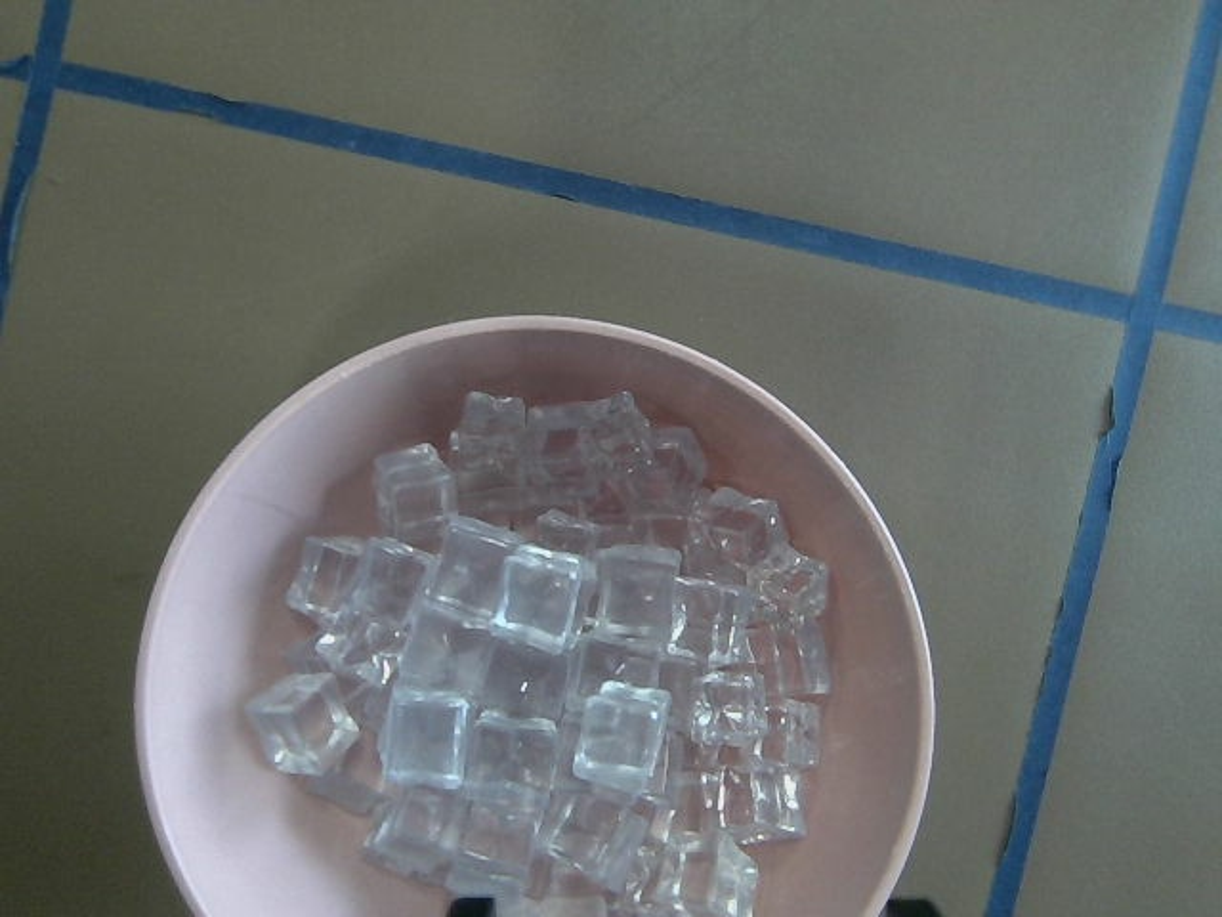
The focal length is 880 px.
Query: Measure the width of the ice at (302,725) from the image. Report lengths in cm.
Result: The breadth of the ice at (302,725) is about 2.7cm.
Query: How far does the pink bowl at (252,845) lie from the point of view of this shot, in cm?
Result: In this image, the depth of the pink bowl at (252,845) is roughly 25.3cm.
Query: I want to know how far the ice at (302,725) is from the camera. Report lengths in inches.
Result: Along the camera's viewing axis, the ice at (302,725) is 10.2in out.
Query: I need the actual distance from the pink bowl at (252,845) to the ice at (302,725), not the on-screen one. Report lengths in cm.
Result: The ice at (302,725) lies at a distance from the pink bowl at (252,845) of about 3.6cm.
